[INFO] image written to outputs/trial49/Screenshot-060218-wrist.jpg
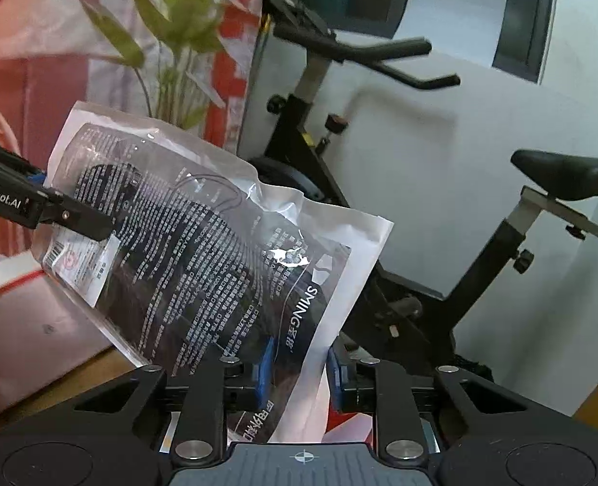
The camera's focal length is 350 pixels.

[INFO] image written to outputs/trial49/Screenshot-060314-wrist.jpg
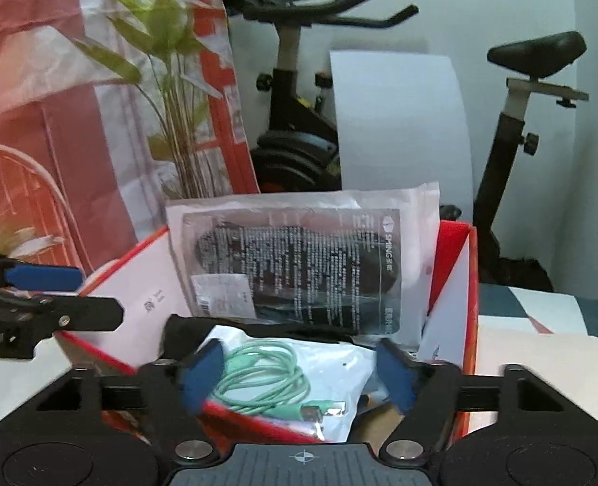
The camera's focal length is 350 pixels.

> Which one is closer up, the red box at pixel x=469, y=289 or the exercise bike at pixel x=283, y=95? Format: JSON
{"result": "red box"}
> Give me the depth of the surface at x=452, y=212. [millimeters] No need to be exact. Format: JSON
{"result_mm": 753}
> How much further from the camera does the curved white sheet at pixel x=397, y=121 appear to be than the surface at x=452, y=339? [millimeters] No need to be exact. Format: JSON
{"result_mm": 632}
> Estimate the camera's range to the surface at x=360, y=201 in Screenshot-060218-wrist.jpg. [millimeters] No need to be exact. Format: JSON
{"result_mm": 1149}
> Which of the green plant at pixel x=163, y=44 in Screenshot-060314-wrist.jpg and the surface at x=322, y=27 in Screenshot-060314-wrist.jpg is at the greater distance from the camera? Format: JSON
{"result": "surface at x=322, y=27 in Screenshot-060314-wrist.jpg"}
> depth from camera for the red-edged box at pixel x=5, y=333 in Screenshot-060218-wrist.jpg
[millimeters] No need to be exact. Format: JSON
{"result_mm": 239}
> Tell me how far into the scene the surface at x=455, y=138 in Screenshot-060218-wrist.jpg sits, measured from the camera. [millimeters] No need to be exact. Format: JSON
{"result_mm": 941}
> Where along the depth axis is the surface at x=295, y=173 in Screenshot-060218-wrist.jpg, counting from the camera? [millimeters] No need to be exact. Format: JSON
{"result_mm": 927}
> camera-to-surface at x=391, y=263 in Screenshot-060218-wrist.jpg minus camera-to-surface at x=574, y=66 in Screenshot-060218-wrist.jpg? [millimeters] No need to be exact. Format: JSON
{"result_mm": 437}
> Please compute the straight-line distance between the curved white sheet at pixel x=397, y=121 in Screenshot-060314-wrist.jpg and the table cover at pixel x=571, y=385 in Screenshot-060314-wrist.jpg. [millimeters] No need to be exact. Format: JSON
{"result_mm": 749}
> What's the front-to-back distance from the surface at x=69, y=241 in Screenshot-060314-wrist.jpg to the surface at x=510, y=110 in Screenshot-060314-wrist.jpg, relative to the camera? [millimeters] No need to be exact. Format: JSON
{"result_mm": 167}
